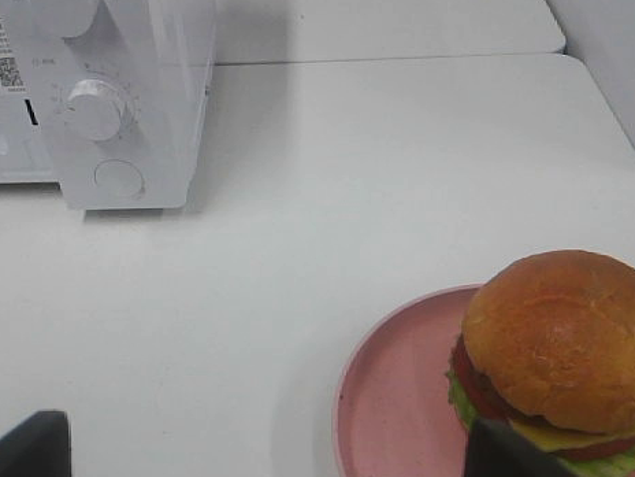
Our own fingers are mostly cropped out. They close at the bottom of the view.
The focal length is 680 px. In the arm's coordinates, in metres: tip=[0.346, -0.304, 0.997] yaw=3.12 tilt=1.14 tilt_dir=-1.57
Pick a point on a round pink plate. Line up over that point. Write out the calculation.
Round pink plate: pixel (396, 435)
Going straight down, the gripper lands: below the picture
Error right in the picture ~ 0.065 m
Error up in the picture ~ 0.147 m
Picture right, in the arm's axes = (cos(yaw), sin(yaw)) = (cos(3.12), sin(3.12)) = (-1.000, 0.022)
Picture up, in the arm's axes = (-sin(yaw), cos(yaw)) = (-0.022, -1.000)
Move = error right * picture right + error up * picture up = 0.065 * (-1.000, 0.022) + 0.147 * (-0.022, -1.000) = (-0.068, -0.146) m
Goal = tip + move = (0.346, -0.304) + (-0.068, -0.146) = (0.278, -0.450) m
Length of the move = sqrt((-0.068)**2 + (-0.146)**2) = 0.161 m
Lined up before moving (within 0.02 m)? 0.161 >= 0.02, so no
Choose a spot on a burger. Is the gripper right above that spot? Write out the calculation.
Burger: pixel (574, 343)
Going straight down, the gripper lands: below the picture
Error right in the picture ~ 0.136 m
Error up in the picture ~ 0.139 m
Picture right, in the arm's axes = (cos(yaw), sin(yaw)) = (cos(3.12), sin(3.12)) = (-1.000, 0.022)
Picture up, in the arm's axes = (-sin(yaw), cos(yaw)) = (-0.022, -1.000)
Move = error right * picture right + error up * picture up = 0.136 * (-1.000, 0.022) + 0.139 * (-0.022, -1.000) = (-0.139, -0.136) m
Goal = tip + move = (0.346, -0.304) + (-0.139, -0.136) = (0.207, -0.440) m
Length of the move = sqrt((-0.139)**2 + (-0.136)**2) = 0.194 m
Lined up (within 0.02 m)? 0.194 >= 0.02, so no
